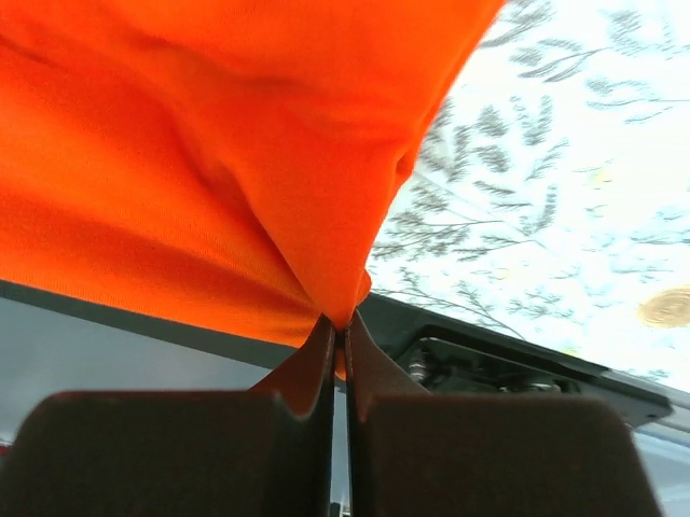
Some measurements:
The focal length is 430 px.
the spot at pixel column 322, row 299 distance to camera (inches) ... 5.3
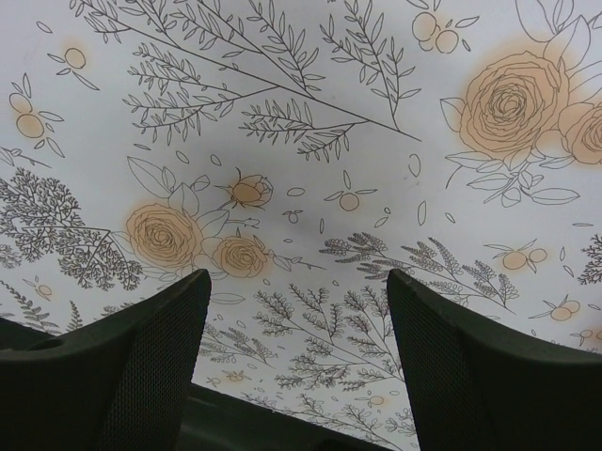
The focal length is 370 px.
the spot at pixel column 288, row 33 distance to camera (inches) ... 5.6
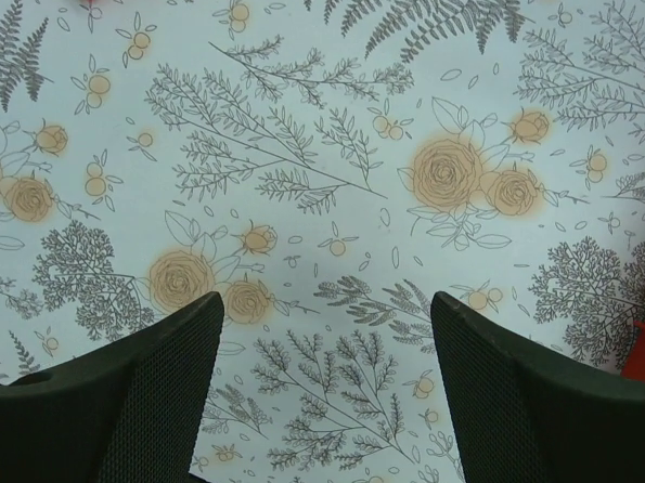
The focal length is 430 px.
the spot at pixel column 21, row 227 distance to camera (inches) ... 10.3
